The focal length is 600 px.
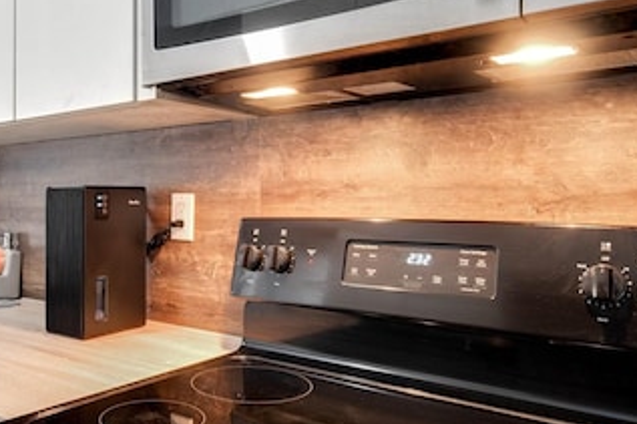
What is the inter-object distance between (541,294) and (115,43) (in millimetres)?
820

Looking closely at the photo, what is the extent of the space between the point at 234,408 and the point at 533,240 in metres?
0.50

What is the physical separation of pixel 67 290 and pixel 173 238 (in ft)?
0.91

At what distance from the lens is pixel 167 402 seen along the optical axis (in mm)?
900

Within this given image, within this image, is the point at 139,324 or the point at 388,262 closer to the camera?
the point at 388,262

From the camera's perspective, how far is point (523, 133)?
3.40ft

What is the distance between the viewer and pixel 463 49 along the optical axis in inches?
32.5

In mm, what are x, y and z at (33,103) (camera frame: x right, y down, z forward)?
(-619, -235, 1196)

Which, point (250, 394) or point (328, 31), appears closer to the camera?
point (328, 31)

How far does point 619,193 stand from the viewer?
3.20 feet

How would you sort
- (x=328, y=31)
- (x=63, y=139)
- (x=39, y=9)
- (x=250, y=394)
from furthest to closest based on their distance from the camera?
1. (x=63, y=139)
2. (x=39, y=9)
3. (x=250, y=394)
4. (x=328, y=31)

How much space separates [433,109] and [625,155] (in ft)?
0.96

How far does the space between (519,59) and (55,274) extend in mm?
1014

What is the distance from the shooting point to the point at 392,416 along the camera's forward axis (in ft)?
2.96

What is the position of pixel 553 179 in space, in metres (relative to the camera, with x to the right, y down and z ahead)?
(0.35, -0.05, 1.02)

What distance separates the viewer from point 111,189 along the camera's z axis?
1303 mm

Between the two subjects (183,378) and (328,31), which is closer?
(328,31)

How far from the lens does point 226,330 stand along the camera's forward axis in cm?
133

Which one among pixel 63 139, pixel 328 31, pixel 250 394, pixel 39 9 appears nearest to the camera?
pixel 328 31

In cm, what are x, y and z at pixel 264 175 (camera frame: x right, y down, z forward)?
(-12, -8, 128)

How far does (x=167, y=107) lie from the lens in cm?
113

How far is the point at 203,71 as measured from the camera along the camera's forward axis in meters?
0.92

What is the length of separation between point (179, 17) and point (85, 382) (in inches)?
25.1
